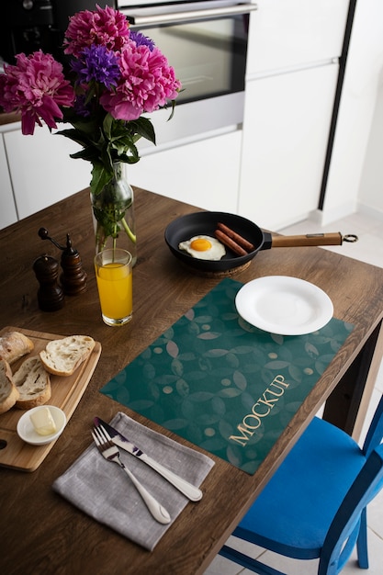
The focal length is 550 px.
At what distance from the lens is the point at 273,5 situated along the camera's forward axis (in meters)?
2.39

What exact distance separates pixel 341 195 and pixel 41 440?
9.15ft

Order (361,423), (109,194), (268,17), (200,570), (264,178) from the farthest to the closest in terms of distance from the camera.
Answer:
1. (264,178)
2. (268,17)
3. (361,423)
4. (109,194)
5. (200,570)

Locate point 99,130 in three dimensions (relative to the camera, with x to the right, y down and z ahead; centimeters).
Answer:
(-18, -31, 110)

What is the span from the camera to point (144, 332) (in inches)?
46.3

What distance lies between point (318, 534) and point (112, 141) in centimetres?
92

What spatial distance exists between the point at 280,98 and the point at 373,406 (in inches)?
59.6

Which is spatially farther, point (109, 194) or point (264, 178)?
point (264, 178)

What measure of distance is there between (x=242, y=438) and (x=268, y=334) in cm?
30

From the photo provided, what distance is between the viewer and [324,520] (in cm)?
118

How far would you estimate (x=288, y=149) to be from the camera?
9.47 feet

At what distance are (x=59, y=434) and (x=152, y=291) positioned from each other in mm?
452

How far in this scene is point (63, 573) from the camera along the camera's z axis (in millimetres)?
748

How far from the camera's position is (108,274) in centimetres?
114

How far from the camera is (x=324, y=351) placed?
1.13m

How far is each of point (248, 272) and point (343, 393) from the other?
450 millimetres

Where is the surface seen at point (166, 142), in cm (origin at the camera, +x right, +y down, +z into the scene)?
(-11, -63, 240)

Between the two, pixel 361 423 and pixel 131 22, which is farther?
pixel 131 22

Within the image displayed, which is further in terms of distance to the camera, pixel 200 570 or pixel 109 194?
pixel 109 194

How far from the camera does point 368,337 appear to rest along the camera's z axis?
1.31 metres

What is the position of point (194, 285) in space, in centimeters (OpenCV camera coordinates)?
(1, -1, 132)

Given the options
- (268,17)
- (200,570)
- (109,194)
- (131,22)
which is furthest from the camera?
(268,17)

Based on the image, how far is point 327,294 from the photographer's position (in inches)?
51.0
